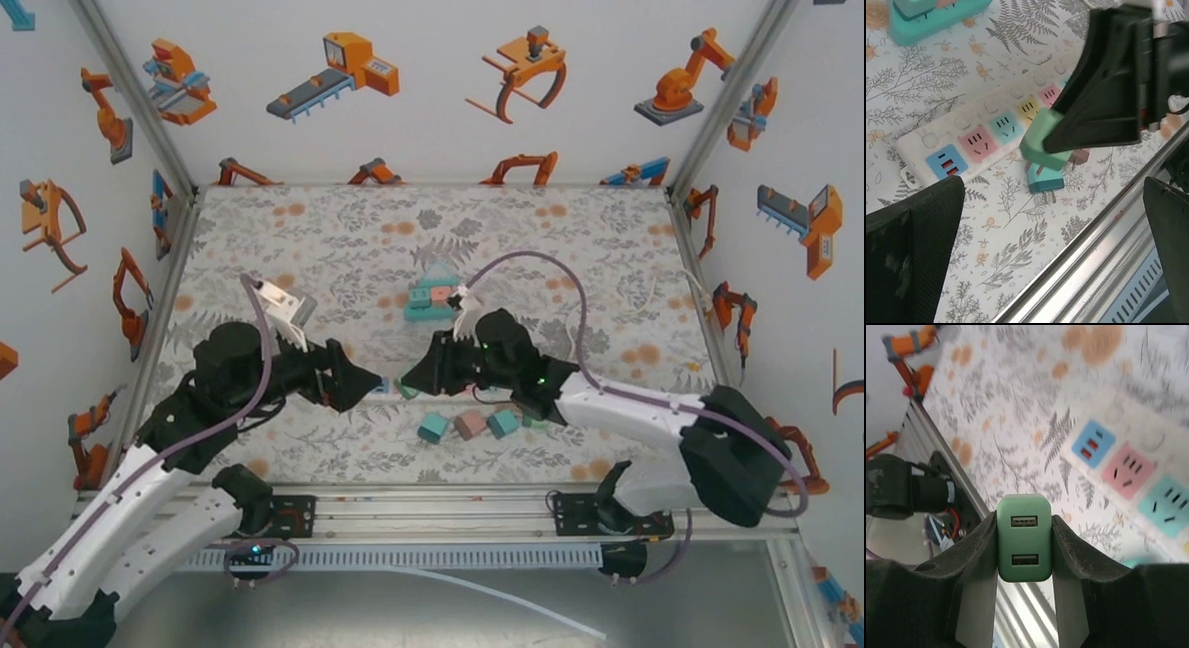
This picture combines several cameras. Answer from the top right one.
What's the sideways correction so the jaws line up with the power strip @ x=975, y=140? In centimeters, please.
To line the gripper up with the power strip @ x=975, y=140, it needs to move 9 centimeters left.
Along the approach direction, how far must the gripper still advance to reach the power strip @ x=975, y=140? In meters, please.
The forward offset of the power strip @ x=975, y=140 from the gripper's fingertips along the gripper's axis is 0.14 meters.
